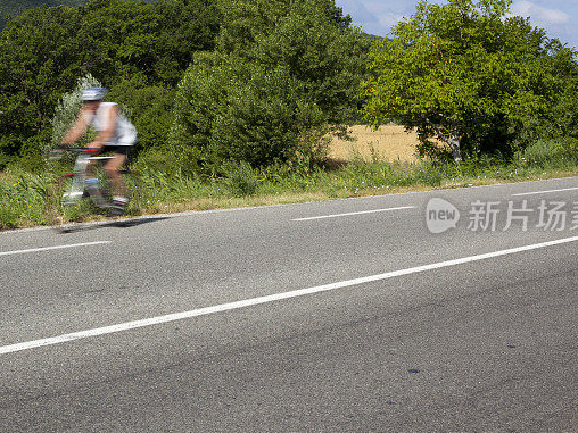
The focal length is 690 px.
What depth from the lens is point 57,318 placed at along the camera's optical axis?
16.6 ft

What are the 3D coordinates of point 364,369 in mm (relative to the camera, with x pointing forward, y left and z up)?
(4325, -464, -952)

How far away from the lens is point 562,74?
3828 centimetres

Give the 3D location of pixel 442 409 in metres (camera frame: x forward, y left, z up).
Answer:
(3.81, -0.82, -1.04)

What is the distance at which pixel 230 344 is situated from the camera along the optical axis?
4.66 m

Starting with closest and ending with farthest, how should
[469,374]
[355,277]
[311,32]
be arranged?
[469,374], [355,277], [311,32]

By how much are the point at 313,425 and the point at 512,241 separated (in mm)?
6169

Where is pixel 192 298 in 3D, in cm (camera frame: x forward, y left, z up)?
(576, 81, -69)

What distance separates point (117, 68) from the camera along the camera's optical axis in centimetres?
6070

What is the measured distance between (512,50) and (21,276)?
1860cm

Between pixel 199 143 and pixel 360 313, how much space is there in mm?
31365

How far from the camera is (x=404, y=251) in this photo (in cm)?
809

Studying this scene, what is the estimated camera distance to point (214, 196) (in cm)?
1317

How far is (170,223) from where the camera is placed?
9826 mm

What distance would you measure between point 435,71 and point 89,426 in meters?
18.9

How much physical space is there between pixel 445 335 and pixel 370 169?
38.6 ft

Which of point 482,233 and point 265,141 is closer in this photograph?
point 482,233

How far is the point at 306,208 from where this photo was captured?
11.9 meters

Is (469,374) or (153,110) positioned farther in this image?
(153,110)

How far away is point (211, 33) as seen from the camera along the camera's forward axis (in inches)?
2536

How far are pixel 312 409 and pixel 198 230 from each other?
5.73 meters

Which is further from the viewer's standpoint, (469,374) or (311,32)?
(311,32)

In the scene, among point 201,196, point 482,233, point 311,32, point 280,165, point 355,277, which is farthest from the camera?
point 311,32
